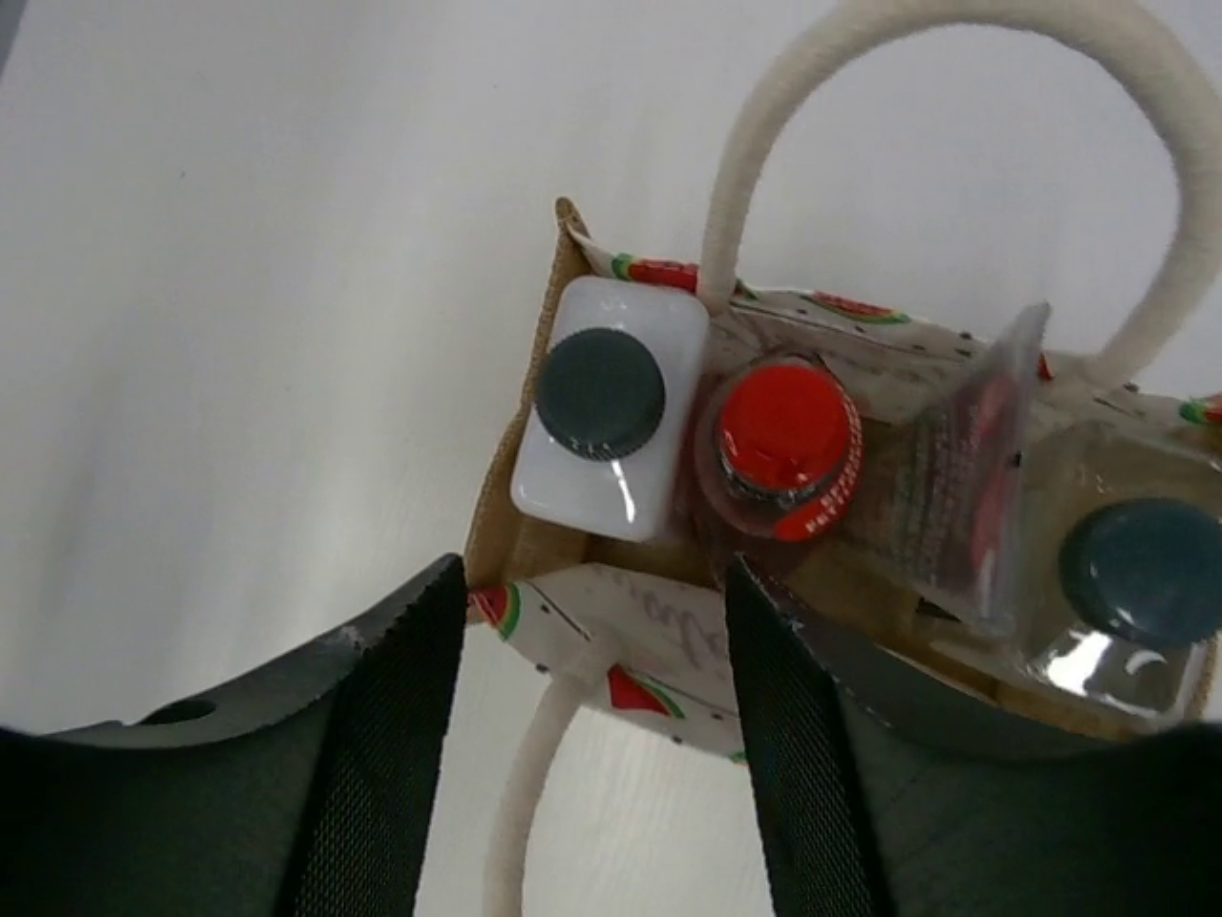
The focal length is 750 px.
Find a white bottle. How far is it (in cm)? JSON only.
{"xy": [617, 381], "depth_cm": 19.4}
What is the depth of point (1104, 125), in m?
0.35
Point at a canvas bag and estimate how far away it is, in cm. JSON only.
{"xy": [892, 358], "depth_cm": 24.0}
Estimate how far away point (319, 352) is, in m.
0.41
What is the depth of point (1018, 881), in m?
0.05
